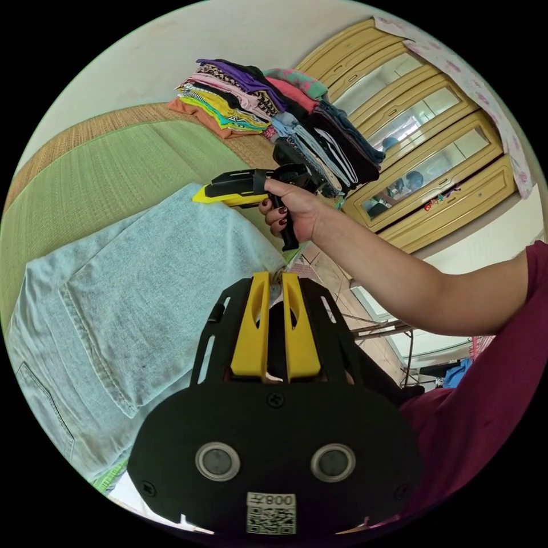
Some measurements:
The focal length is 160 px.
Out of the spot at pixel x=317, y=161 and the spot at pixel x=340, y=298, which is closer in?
The spot at pixel x=317, y=161.
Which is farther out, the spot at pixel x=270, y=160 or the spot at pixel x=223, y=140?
The spot at pixel x=270, y=160.
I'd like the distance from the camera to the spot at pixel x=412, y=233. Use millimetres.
1475 mm.
